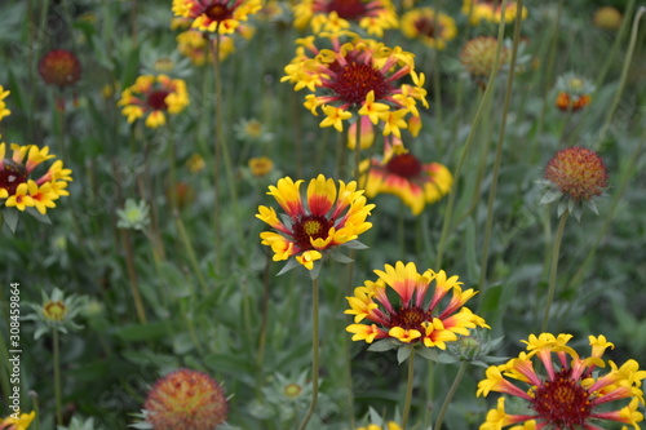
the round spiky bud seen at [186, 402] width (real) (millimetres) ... 35
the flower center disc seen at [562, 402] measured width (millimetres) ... 21
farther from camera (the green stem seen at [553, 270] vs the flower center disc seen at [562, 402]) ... green stem
